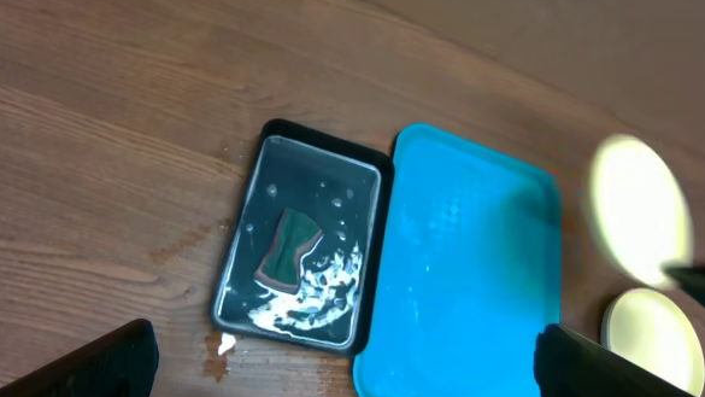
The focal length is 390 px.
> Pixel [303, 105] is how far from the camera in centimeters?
57.6 cm
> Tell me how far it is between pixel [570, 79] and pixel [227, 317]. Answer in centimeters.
73.2 cm
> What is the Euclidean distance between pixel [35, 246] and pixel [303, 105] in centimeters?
36.6 cm
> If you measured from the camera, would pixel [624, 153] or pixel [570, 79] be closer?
Pixel [624, 153]
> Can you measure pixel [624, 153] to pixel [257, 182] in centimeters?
47.2 cm
